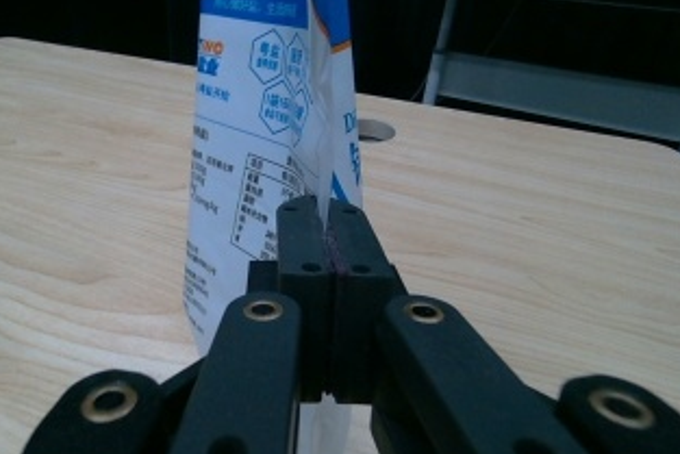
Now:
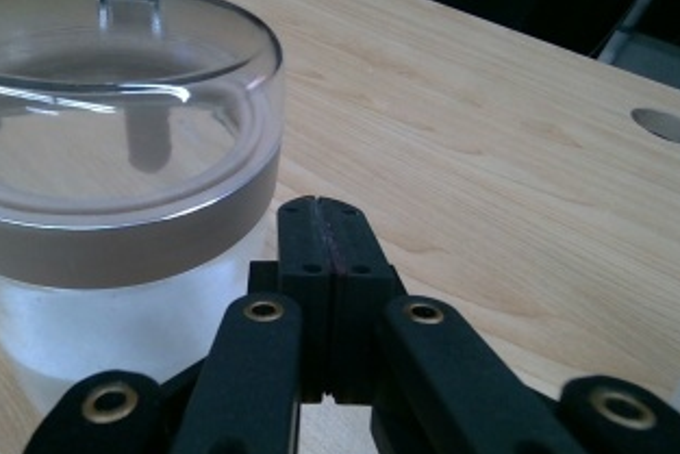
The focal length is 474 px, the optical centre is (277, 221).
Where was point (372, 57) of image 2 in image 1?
[116, 127]
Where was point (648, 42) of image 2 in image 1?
[463, 58]
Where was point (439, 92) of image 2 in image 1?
[169, 144]
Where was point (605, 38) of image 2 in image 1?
[429, 61]
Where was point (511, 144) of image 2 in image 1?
hidden
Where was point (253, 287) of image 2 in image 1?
on the gripper
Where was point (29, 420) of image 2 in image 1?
out of view
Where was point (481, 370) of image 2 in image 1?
on the gripper
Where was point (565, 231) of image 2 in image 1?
hidden
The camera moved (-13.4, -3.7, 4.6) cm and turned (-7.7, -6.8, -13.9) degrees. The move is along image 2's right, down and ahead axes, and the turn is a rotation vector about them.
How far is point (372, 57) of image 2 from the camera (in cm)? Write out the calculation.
Match in image 1: (116, 127)
Lens distortion: small
With the camera's turn undone = (116, 127) rotated by (7.7, 6.8, 13.9) degrees = (206, 33)
Shift in x = 206 - 372 = -166 px
Pixels from centre = 206 - 277 = -71 px
Depth = (focal length * move right - pixels from centre * move ahead) / shift = (474 * (-13.4) - (-71) * 4.6) / (-166) = (-6351.6 - (-326.6)) / (-166) = -6025 / (-166) = 36.3 cm
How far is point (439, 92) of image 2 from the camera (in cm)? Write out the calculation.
Match in image 1: (169, 144)
Lens distortion: small
With the camera's turn undone = (169, 144) rotated by (7.7, 6.8, 13.9) degrees = (253, 62)
Shift in x = 253 - 439 = -186 px
Pixels from centre = 253 - 277 = -24 px
Depth = (focal length * move right - pixels from centre * move ahead) / shift = (474 * (-13.4) - (-24) * 4.6) / (-186) = (-6351.6 - (-110.4)) / (-186) = -6241.2 / (-186) = 33.6 cm
